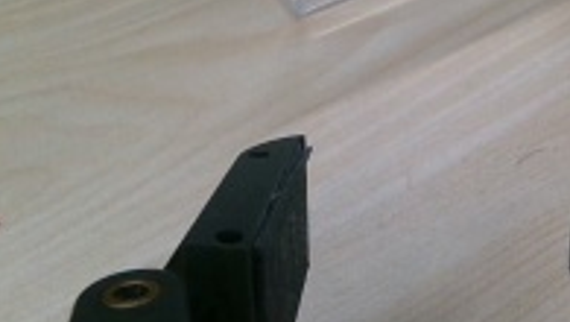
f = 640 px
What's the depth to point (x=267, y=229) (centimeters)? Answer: 8.1 cm.
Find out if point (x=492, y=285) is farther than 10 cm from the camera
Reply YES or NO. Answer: YES.
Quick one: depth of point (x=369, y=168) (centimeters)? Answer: 15.7 cm.
